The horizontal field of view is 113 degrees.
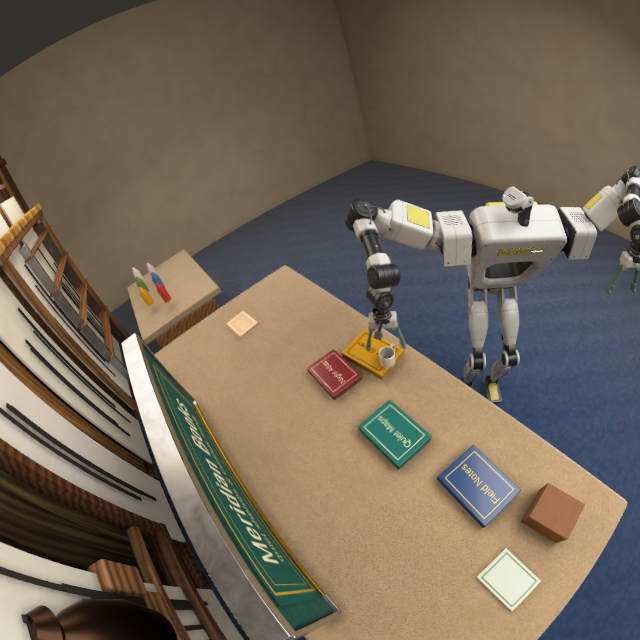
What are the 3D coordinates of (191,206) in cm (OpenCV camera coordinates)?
(-186.5, -164.7, 424.9)

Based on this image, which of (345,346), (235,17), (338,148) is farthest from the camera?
(338,148)

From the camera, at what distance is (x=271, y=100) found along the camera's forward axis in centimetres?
410.2

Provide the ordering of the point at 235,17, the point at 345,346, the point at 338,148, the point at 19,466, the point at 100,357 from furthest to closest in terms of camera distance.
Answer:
1. the point at 338,148
2. the point at 235,17
3. the point at 100,357
4. the point at 345,346
5. the point at 19,466

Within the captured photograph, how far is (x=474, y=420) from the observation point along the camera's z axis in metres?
1.05

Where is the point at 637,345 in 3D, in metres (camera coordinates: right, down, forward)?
(2.708, 0.218, 1.805)

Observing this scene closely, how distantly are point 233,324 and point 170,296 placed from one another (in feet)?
3.54

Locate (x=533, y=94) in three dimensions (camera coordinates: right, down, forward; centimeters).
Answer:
(257.5, -272.0, 262.4)

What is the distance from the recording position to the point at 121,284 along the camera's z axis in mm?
4096

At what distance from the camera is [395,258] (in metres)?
3.34

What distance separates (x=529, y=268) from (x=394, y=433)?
3.203 ft

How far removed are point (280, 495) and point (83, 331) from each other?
7.654 ft

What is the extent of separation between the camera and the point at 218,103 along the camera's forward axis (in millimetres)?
3687

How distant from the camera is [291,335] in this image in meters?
1.59

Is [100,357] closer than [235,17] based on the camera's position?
Yes

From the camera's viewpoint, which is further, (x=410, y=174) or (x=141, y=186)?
(x=410, y=174)

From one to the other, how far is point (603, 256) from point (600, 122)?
1.56 m

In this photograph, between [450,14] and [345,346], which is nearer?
[345,346]

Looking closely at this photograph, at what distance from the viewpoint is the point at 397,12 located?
308.1 centimetres

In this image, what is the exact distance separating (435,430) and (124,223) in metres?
4.44

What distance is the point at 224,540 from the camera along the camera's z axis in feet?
1.72

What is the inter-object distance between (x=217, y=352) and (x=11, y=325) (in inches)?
48.85

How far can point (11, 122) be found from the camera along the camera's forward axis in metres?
2.08
